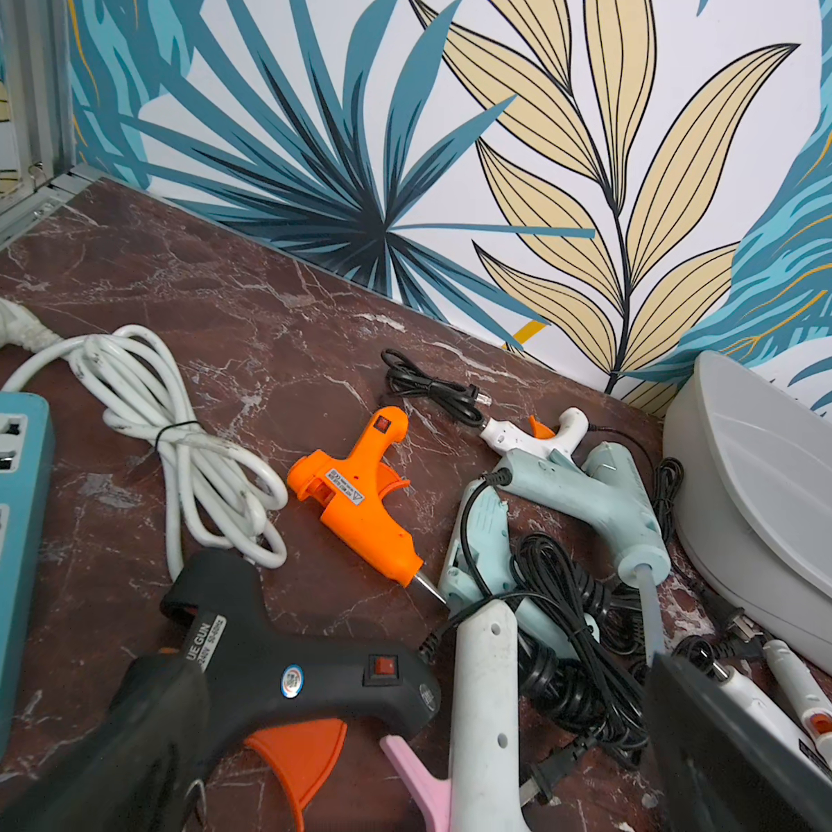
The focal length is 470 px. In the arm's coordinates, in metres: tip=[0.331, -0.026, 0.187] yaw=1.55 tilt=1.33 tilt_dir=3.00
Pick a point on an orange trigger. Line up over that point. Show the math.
Orange trigger: at (298, 749)
Going straight down, the gripper lands at: (242, 823)
Error right in the image ≈ 0.014 m
Error up in the image ≈ 0.023 m
Image right, in the arm's axes = (cos(yaw), sin(yaw)) = (cos(1.55), sin(1.55)) = (0.021, 1.000)
Image up, in the arm's axes = (-sin(yaw), cos(yaw)) = (-1.000, 0.021)
Move = error right × image right + error up × image up = 0.014 × (0.021, 1.000) + 0.023 × (-1.000, 0.021) = (-0.023, 0.014) m
Goal = tip + move = (0.331, -0.026) + (-0.023, 0.014) = (0.308, -0.012) m
Length of the move = √((-0.023)² + 0.014²) = 0.027 m
Lined up to begin with (within 0.02 m)? 0.027 ≥ 0.02, so no
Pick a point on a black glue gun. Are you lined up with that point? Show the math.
Black glue gun: at (247, 677)
Going straight down, the gripper lands at: (242, 823)
Error right in the image ≈ -0.017 m
Error up in the image ≈ 0.042 m
Image right, in the arm's axes = (cos(yaw), sin(yaw)) = (cos(1.55), sin(1.55)) = (0.021, 1.000)
Image up, in the arm's axes = (-sin(yaw), cos(yaw)) = (-1.000, 0.021)
Move = error right × image right + error up × image up = -0.017 × (0.021, 1.000) + 0.042 × (-1.000, 0.021) = (-0.042, -0.016) m
Goal = tip + move = (0.331, -0.026) + (-0.042, -0.016) = (0.289, -0.042) m
Length of the move = √((-0.042)² + (-0.016)²) = 0.045 m
Lined up (within 0.02 m)? 0.045 ≥ 0.02, so no
